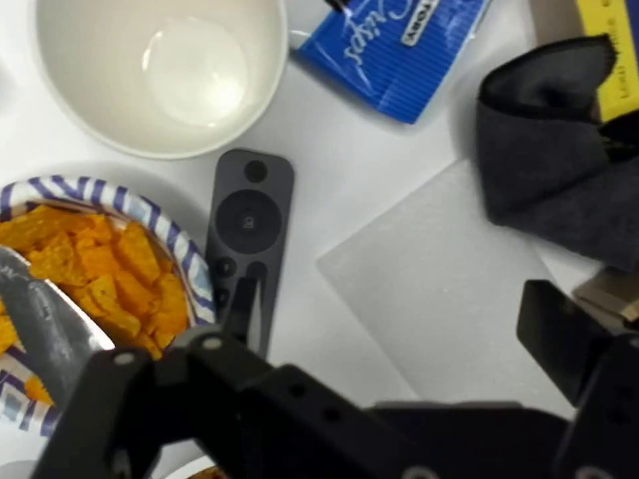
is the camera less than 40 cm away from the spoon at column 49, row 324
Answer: yes
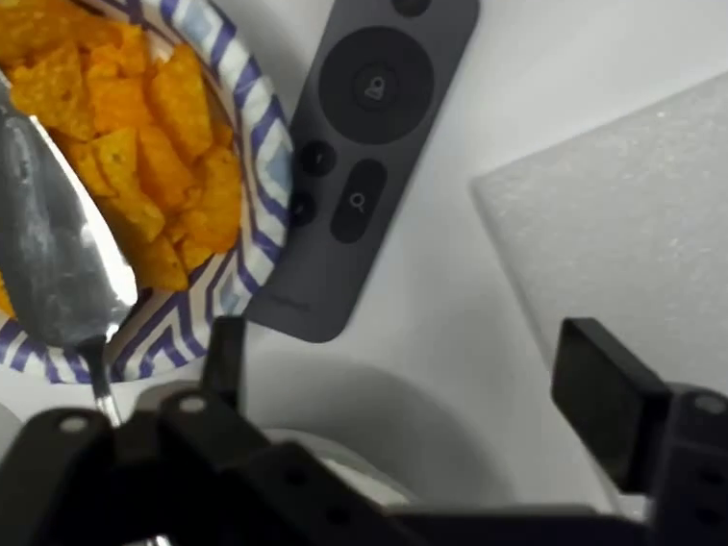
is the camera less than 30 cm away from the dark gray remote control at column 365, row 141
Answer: yes
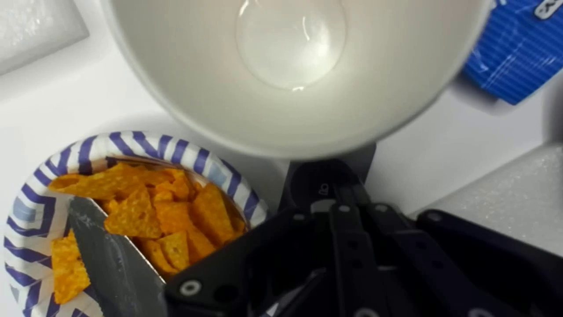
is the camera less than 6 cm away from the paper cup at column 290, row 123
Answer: no
